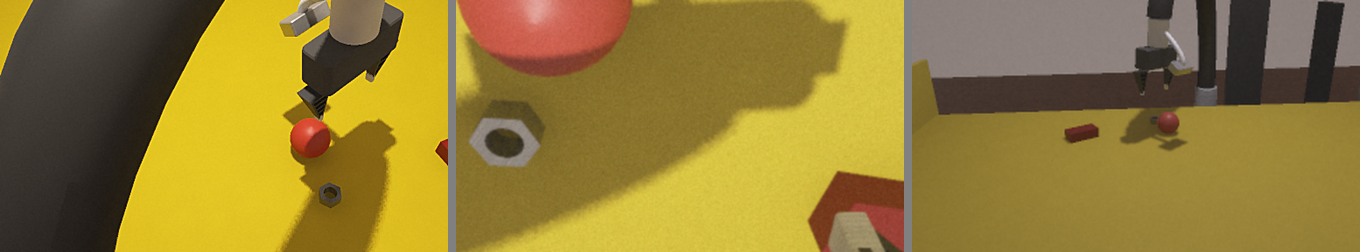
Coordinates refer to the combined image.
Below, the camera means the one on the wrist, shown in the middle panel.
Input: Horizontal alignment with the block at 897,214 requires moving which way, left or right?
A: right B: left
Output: A
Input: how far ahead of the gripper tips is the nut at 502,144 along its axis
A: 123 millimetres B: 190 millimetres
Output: A
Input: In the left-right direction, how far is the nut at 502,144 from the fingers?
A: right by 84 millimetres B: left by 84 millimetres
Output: B
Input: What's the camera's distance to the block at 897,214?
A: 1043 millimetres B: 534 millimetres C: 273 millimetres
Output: C
